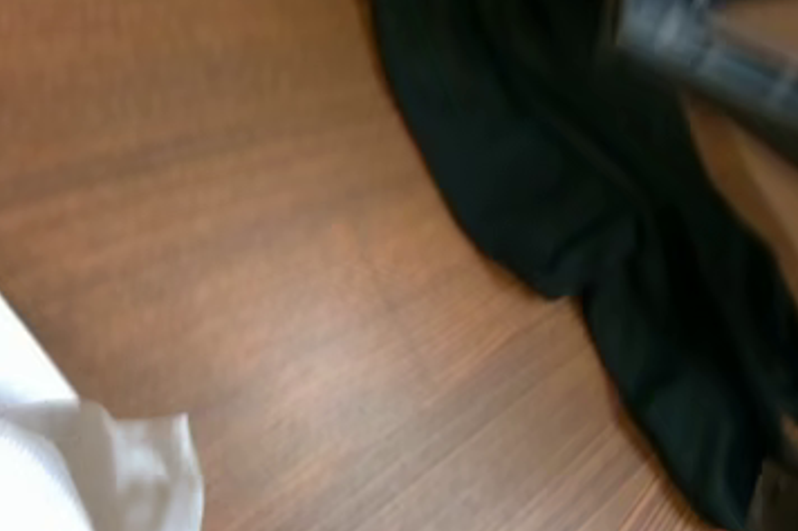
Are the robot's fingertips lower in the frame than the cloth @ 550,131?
yes
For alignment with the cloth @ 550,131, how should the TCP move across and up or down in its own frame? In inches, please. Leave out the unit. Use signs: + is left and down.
-3.7, 2.9
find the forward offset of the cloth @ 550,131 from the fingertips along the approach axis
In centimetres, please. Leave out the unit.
38.3
